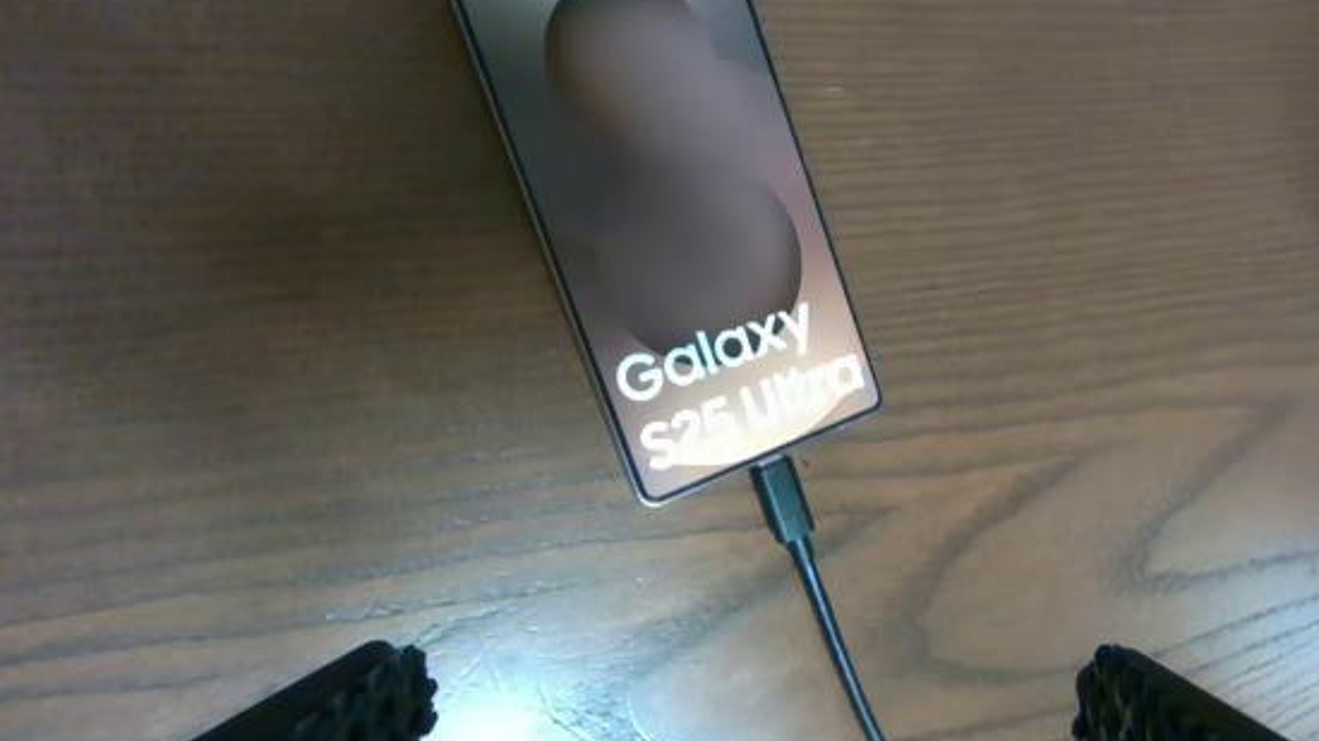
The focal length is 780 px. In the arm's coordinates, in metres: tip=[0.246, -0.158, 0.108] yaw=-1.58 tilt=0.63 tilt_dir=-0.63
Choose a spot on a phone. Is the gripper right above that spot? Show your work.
Phone: pixel (629, 75)
Going straight down, the gripper lands at: (572, 563)
Gap right in the image ≈ 0.010 m
Gap up in the image ≈ 0.127 m
Image right, in the arm's axes = (cos(yaw), sin(yaw)) = (cos(-1.58), sin(-1.58)) = (-0.009, -1.000)
Image up, in the arm's axes = (-sin(yaw), cos(yaw)) = (1.000, -0.009)
Move = gap right · image right + gap up · image up = 0.010 · (-0.009, -1.000) + 0.127 · (1.000, -0.009) = (0.127, -0.011) m
Goal = tip + move = (0.246, -0.158) + (0.127, -0.011) = (0.373, -0.169) m
Length of the move = √(0.127² + (-0.011)²) = 0.127 m
Lined up (within 0.02 m)? 0.127 ≥ 0.02, so no
